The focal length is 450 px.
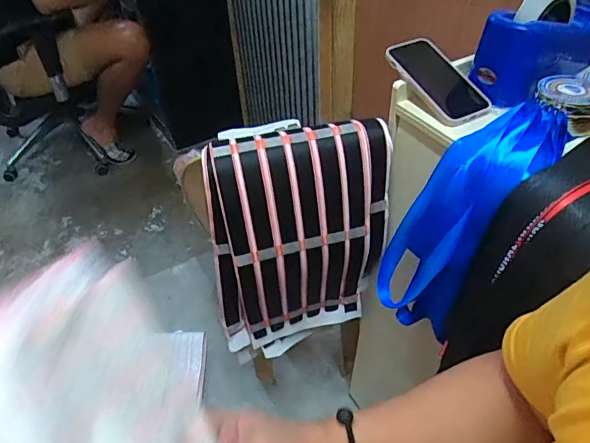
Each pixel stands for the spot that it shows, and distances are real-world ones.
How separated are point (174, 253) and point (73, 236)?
1.252ft

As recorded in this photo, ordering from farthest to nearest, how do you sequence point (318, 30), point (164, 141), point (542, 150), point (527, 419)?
point (164, 141), point (318, 30), point (542, 150), point (527, 419)

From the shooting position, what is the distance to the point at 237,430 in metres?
0.36

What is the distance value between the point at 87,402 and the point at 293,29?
3.489 feet

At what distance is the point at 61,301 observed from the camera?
0.27 m

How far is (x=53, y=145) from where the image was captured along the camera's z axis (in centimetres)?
184.3

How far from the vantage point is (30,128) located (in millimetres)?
1900

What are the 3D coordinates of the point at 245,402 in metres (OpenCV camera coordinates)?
(-0.119, 0.438, 1.089)

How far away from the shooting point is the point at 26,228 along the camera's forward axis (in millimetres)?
1545

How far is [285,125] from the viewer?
3.633 ft

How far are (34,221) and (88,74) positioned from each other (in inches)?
21.06

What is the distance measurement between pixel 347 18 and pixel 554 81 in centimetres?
62.1

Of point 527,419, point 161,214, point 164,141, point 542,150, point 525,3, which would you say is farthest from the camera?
point 164,141

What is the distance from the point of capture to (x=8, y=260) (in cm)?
147.0

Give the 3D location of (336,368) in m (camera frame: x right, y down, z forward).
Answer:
(0.107, 0.377, 1.162)

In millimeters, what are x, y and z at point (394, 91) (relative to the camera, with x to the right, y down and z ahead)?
(132, -172, 598)

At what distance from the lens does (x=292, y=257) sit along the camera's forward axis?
667 mm

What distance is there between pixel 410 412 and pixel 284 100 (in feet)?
4.13

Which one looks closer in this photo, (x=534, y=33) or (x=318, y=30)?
(x=534, y=33)

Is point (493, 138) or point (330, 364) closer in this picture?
point (493, 138)

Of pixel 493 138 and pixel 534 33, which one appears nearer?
pixel 493 138

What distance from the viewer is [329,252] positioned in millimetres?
676

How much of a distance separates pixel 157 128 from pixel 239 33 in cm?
61.2
